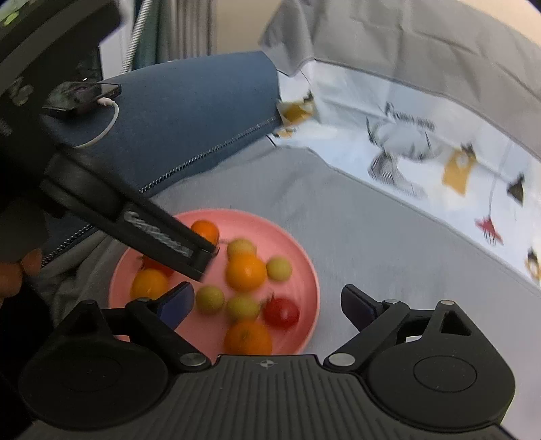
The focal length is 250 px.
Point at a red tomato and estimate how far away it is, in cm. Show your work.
Position in the image: (281, 312)
Edges: (263, 308), (299, 316)
Size in the image = √((299 − 263)² + (316 − 308)²) = 37 px
Actual size ≈ 3.2 cm
Depth = focal length × actual size ÷ size in the image = 250 × 3.2 ÷ 37 = 21.6 cm
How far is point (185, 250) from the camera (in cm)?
10.0
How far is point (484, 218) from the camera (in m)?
0.361
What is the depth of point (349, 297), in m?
0.125
